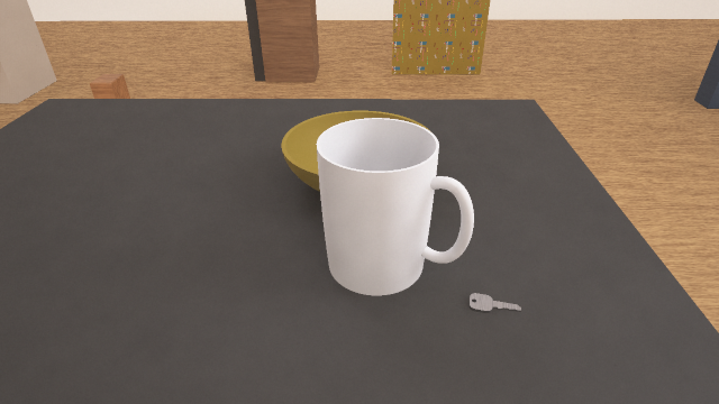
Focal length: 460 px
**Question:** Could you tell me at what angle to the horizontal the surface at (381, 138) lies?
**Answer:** around 89°

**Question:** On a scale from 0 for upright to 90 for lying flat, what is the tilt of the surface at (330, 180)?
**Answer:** around 1°

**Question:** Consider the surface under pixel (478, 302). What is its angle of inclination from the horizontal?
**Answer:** around 2°

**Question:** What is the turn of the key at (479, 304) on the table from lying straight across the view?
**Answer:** around 14°

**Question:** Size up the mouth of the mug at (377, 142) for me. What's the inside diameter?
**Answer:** around 3.7 in

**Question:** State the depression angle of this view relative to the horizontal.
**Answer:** around 33°

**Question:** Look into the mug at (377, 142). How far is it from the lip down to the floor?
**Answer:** around 4.7 in

